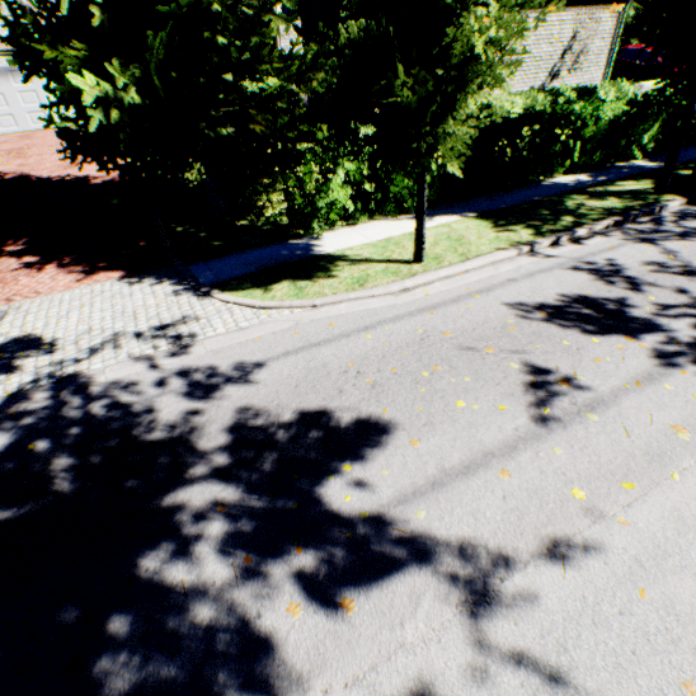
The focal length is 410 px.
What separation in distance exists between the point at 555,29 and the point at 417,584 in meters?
17.7

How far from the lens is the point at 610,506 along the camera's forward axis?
11.6 feet

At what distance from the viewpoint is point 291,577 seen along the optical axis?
315 cm

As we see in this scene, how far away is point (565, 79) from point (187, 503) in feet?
60.8

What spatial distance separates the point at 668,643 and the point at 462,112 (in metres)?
5.82

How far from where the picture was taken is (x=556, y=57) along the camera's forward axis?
14522 mm

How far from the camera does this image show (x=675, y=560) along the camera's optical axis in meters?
3.16

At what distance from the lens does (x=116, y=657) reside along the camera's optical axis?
2.74 metres

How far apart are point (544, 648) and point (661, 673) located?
67 cm

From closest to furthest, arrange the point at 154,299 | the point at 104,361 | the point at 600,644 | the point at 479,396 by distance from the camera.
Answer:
the point at 600,644 → the point at 479,396 → the point at 104,361 → the point at 154,299

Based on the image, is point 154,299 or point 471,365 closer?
point 471,365

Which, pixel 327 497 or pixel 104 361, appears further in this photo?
pixel 104 361

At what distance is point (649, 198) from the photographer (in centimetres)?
996

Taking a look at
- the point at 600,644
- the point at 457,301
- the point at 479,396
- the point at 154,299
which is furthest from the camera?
the point at 154,299

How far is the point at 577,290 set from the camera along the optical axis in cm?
672

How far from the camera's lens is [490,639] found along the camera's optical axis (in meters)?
2.77

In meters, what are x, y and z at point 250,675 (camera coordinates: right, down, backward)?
(-0.65, 2.16, -2.64)

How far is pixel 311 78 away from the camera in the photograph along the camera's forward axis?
9153mm

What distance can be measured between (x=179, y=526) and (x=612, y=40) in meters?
20.6

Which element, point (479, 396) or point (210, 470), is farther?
point (479, 396)

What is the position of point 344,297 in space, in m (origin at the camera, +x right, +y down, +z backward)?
(-0.07, -0.83, -6.75)

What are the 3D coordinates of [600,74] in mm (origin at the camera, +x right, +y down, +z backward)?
(9447, -10284, -15776)

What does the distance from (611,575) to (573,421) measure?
5.39ft
